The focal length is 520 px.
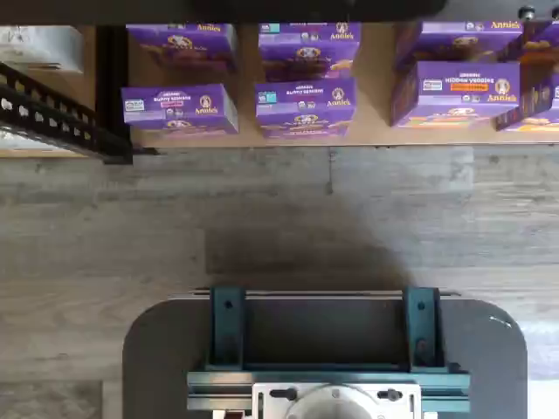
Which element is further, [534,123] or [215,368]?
[534,123]

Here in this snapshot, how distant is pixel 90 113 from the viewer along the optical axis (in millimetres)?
795

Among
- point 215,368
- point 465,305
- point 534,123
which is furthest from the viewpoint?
point 534,123

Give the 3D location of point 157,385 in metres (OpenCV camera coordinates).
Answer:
(-0.166, 0.213, 0.678)

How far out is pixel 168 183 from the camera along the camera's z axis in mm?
1024

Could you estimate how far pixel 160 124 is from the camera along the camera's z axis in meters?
0.770

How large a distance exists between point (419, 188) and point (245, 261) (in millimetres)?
363

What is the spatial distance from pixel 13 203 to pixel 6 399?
0.387 metres

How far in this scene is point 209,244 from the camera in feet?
3.355

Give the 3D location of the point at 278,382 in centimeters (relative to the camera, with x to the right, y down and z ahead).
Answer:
(-1.0, 18.6, 60.1)

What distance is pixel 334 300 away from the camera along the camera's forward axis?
0.677m

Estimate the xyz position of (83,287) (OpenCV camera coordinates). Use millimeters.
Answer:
(-397, 134, 1033)

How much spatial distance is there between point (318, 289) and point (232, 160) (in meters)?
0.301

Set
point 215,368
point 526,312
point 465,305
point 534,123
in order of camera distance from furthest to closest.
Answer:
point 526,312
point 534,123
point 465,305
point 215,368

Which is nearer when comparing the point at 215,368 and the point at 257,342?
the point at 215,368

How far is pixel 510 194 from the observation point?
100.4cm

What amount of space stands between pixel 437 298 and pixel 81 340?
0.718 m

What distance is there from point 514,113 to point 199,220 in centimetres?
59.0

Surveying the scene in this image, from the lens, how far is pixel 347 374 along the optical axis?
60.3 cm

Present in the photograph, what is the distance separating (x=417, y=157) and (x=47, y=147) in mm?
655

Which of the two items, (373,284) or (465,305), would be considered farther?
(373,284)

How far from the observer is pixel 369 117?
93.4 cm

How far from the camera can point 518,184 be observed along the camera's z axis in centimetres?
100.3
